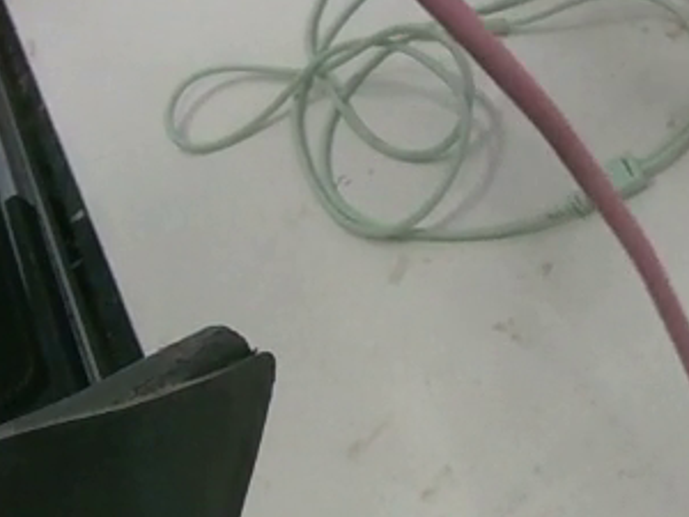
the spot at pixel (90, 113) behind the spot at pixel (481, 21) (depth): 128 mm
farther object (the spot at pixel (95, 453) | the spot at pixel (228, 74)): The spot at pixel (228, 74)
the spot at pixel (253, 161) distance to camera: 476 mm
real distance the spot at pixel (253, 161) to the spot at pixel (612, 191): 186 mm
